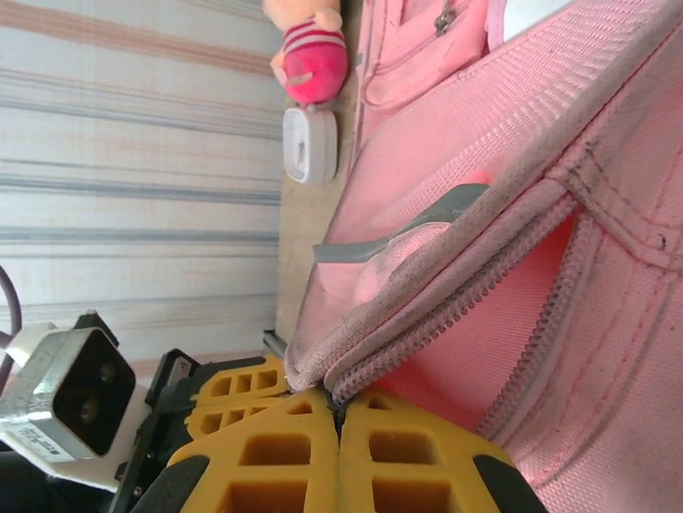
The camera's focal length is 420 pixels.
**What depth does the camera see the spot at pixel (156, 414) at? (in centimetres)**
Approx. 21.3 cm

**How far off is the spot at pixel (156, 414) from the spot at pixel (184, 83)? (in centimetres)**
Approx. 60.3 cm

**Depth estimate for the spot at pixel (184, 83), please. (in centimetres)**
Approx. 67.0 cm

**Tell me the distance between the spot at pixel (131, 333) and the spot at pixel (219, 269). (in centimetres)**
Approx. 17.8 cm

